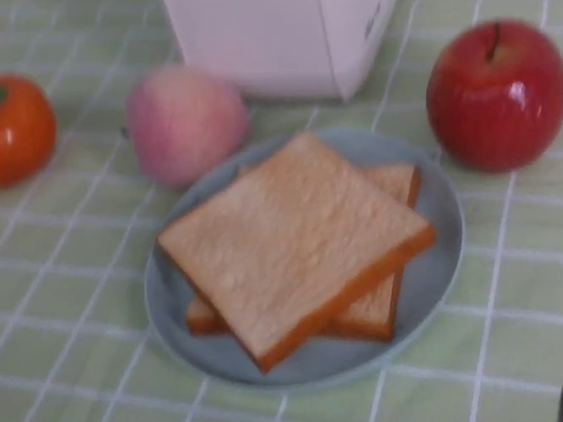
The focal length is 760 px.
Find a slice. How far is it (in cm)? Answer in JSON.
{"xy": [293, 243], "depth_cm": 41.5}
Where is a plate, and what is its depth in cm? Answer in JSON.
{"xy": [330, 361], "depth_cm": 40.2}
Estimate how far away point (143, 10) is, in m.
0.691
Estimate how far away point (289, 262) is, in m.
0.407
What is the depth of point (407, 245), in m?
0.400
